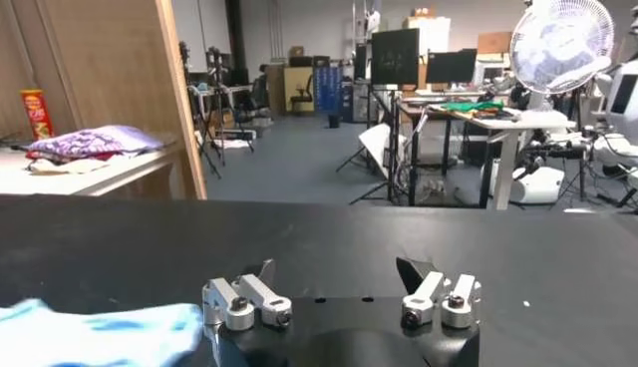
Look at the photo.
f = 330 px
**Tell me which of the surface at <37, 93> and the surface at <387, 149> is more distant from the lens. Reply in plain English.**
The surface at <387, 149> is more distant.

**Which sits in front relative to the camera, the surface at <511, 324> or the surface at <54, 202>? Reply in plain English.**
The surface at <511, 324>, by the look of it.

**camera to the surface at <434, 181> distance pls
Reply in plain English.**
About 3.03 m from the camera.

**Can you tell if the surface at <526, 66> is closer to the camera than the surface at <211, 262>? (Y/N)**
N

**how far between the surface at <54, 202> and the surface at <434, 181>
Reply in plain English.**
~2.85 m

